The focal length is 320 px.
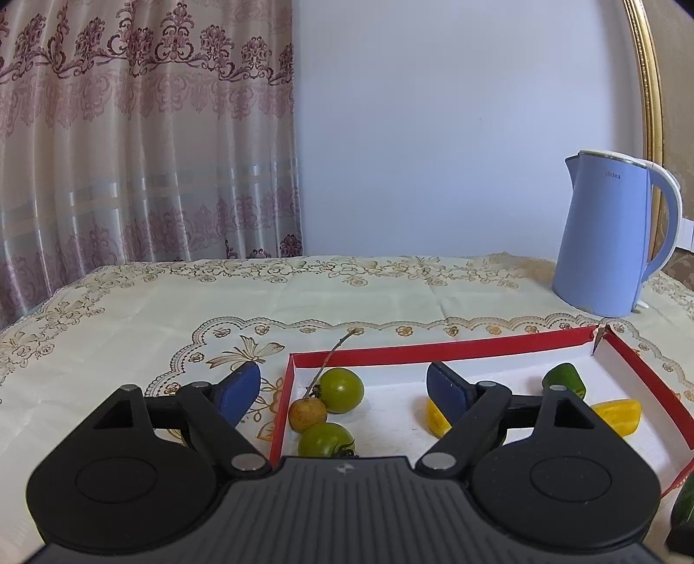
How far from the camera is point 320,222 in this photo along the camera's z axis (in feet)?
4.239

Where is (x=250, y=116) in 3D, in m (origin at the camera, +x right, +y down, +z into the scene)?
(-0.339, -0.620, 1.014)

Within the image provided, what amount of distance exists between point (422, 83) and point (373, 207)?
1.653 ft

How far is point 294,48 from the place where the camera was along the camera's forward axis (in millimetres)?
1033

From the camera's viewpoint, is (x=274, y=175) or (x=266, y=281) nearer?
(x=266, y=281)

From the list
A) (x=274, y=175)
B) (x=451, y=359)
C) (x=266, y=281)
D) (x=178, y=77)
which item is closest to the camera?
(x=451, y=359)

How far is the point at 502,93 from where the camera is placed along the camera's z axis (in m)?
0.830

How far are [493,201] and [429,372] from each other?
105.6 cm

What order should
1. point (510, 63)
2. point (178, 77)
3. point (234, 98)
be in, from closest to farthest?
1. point (178, 77)
2. point (510, 63)
3. point (234, 98)

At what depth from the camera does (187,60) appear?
0.693 meters

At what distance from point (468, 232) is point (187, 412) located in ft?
3.775

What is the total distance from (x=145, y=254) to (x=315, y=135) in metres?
0.760

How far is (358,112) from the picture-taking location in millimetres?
1066

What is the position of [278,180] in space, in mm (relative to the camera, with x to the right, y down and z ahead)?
(-265, -433, 1230)

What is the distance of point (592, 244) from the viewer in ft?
1.163

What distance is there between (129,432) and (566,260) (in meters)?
0.523

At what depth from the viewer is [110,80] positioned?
525mm

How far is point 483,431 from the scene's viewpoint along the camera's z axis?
2.72 inches

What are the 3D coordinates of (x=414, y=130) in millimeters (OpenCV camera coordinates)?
(243, -554, 1024)

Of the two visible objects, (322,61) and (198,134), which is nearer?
(198,134)

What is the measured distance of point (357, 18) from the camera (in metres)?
0.913

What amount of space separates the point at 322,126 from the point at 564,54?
0.925 metres

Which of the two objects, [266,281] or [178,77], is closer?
[266,281]
